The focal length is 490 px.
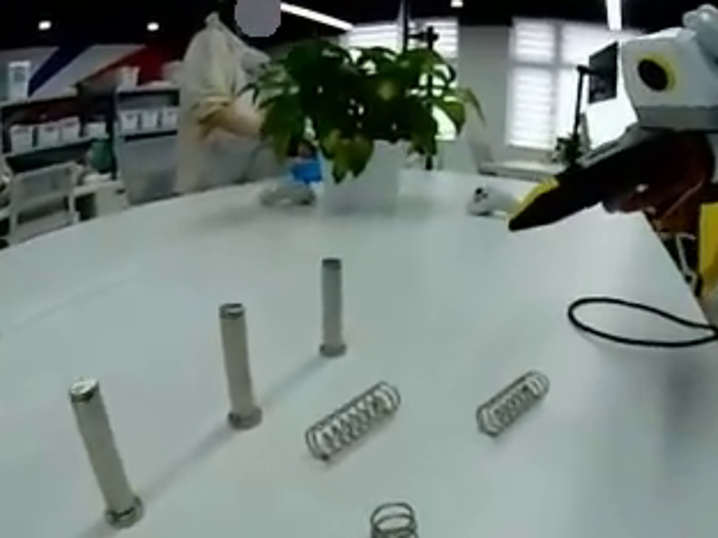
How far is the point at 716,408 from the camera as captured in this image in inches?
8.84

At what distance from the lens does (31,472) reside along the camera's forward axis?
7.00 inches

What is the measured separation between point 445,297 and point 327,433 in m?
0.224

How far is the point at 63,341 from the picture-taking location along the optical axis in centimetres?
33.3

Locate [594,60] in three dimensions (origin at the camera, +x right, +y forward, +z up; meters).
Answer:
(1.396, 2.597, 1.399)

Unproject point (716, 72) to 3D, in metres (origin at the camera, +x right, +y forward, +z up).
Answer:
(0.197, 0.209, 0.131)

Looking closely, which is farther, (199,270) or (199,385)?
(199,270)

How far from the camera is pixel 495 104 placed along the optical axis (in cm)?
529.2

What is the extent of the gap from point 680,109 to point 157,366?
35.3 centimetres

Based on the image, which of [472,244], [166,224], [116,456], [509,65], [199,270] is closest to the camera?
[116,456]

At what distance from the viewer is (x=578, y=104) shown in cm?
270.3

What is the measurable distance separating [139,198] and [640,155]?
3.005 meters

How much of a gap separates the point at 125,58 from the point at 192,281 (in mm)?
6257

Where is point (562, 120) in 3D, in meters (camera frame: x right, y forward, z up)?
(2.203, 4.981, 1.789)

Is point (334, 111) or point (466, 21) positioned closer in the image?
point (334, 111)

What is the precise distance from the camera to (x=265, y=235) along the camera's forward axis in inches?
26.67

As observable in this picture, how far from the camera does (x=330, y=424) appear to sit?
0.199 metres

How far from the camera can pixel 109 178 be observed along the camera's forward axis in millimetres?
3448

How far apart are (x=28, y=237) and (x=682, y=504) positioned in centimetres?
324.9

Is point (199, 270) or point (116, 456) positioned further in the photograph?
point (199, 270)

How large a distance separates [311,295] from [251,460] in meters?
0.224

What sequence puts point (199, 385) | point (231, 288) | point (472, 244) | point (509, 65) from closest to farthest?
1. point (199, 385)
2. point (231, 288)
3. point (472, 244)
4. point (509, 65)

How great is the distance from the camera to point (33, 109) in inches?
180.48
